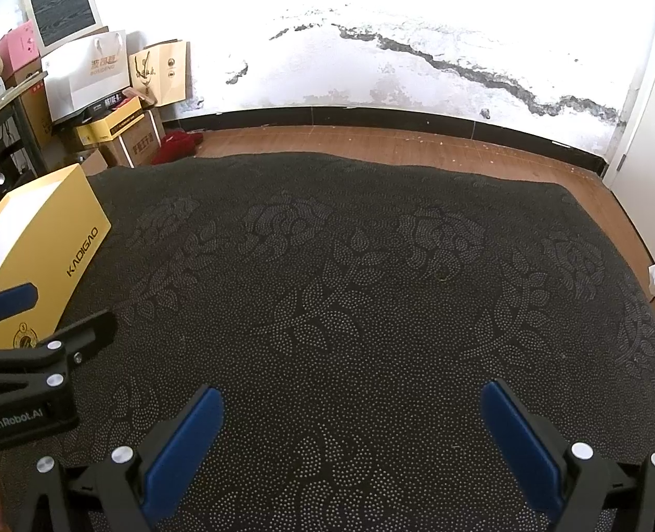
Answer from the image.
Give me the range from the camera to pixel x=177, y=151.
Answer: 1.386 meters
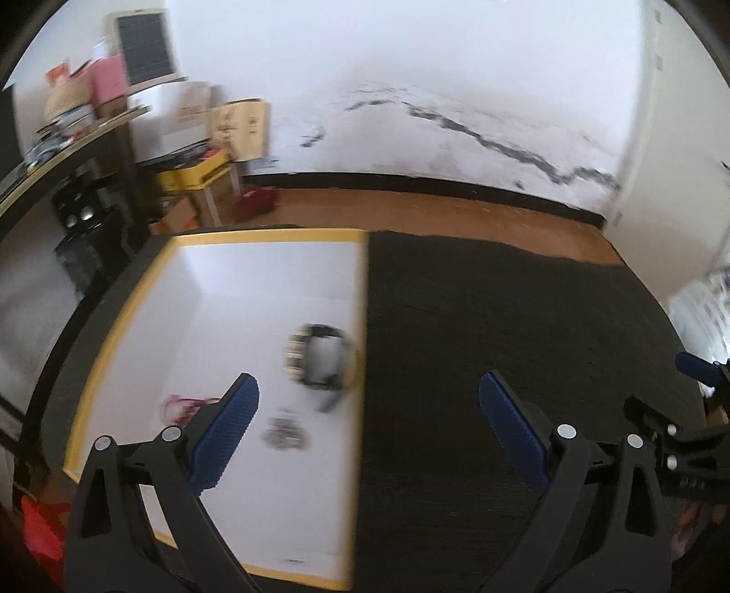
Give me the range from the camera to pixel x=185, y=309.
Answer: 0.315 meters
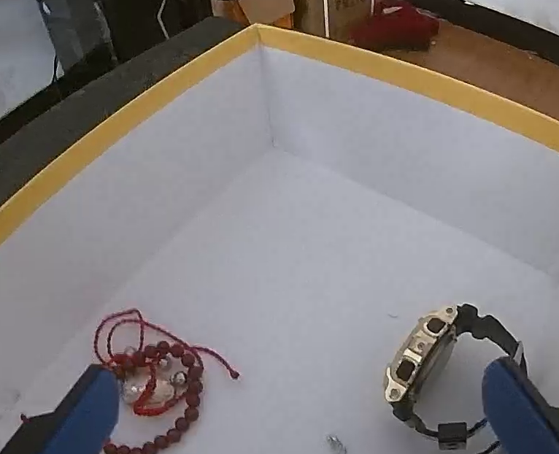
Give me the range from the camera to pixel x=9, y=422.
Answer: 0.221 meters
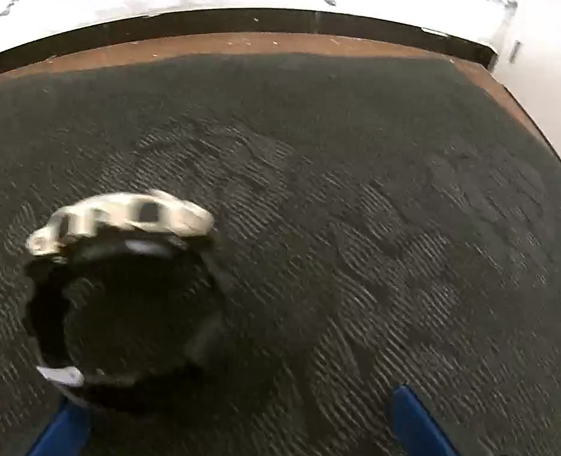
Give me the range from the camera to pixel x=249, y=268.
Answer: 0.134 meters
